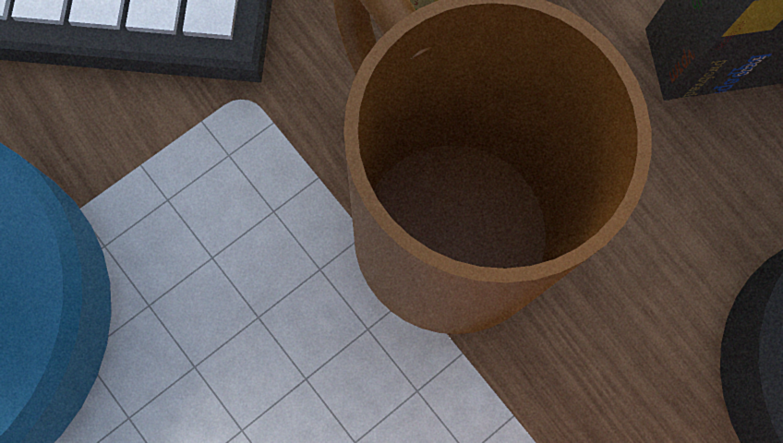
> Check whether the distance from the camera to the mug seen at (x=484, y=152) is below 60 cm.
Yes
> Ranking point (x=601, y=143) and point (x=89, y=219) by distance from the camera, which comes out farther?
point (x=89, y=219)
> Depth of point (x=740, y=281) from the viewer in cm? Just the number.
27.3
